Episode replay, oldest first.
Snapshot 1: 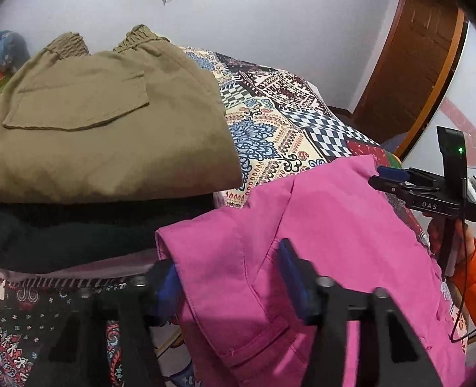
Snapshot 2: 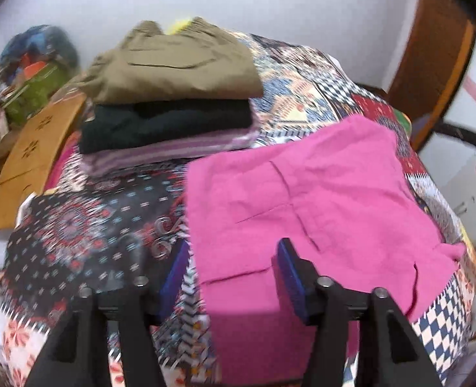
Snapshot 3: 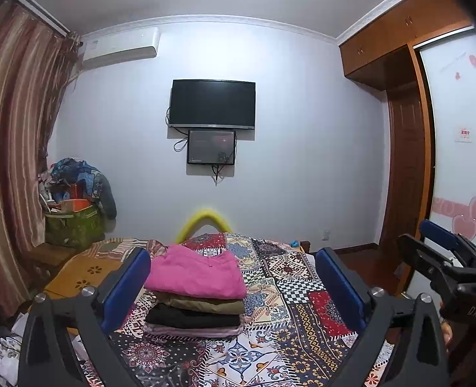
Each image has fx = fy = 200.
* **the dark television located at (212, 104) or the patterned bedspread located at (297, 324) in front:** patterned bedspread
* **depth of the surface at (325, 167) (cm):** 190
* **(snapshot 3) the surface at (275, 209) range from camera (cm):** 189
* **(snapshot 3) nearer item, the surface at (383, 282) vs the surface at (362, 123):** surface at (383, 282)
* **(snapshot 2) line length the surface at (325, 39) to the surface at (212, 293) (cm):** 195
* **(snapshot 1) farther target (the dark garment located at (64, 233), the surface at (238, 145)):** surface at (238, 145)
